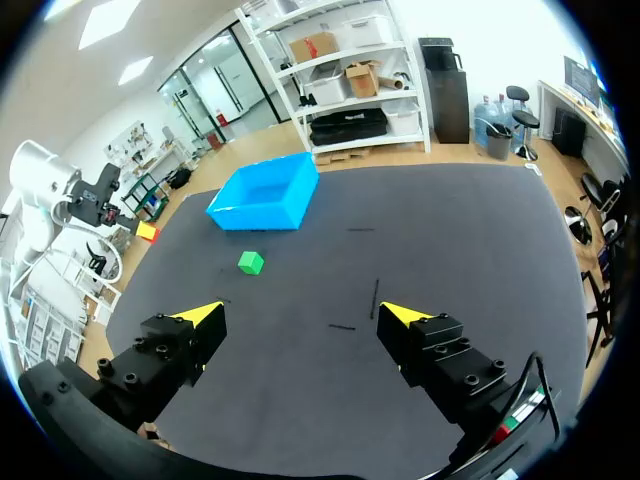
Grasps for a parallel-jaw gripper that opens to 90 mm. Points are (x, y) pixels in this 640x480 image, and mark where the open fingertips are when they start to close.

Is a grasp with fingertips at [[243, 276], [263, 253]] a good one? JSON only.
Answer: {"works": true}

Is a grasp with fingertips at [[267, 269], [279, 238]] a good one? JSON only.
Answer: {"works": false, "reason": "misses"}

